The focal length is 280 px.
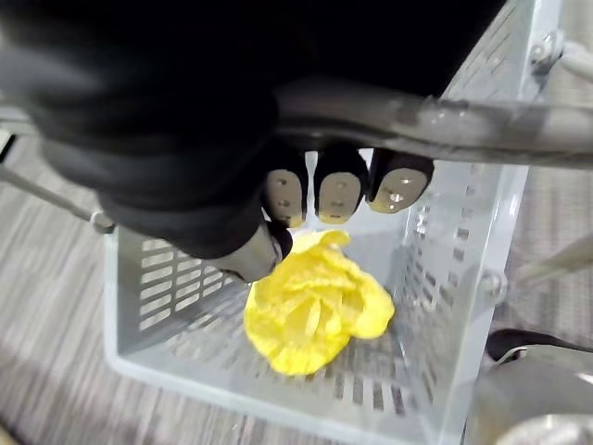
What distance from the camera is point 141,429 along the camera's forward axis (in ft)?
2.108

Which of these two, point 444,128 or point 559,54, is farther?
point 559,54

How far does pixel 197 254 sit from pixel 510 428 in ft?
0.560

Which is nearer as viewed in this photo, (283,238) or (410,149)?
(410,149)

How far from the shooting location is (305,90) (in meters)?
0.063

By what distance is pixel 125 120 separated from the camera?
0.148ft

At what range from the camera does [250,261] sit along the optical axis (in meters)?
0.093

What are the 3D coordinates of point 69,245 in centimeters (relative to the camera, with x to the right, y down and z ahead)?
(-69.7, 3.7, 88.9)

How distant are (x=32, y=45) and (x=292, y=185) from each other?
0.203ft

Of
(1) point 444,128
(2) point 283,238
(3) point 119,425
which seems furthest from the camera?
(3) point 119,425

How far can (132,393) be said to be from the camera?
68.4cm

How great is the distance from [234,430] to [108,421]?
0.331 m

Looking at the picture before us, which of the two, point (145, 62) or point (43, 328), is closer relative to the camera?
point (145, 62)

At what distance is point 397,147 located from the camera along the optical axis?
7.1cm

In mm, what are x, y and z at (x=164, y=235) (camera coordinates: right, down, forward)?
(-30, 1, 68)

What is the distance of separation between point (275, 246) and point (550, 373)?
0.687 ft

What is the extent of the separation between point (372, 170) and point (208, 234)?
0.181ft

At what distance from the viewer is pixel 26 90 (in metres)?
0.043

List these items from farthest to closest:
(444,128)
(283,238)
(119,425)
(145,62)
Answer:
(119,425) → (283,238) → (444,128) → (145,62)

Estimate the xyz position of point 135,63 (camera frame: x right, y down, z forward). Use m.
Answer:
(-0.022, -0.025, 0.041)

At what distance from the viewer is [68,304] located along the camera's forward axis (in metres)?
0.806

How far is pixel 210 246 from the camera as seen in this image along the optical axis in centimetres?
7.4

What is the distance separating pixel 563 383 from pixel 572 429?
5.3 cm
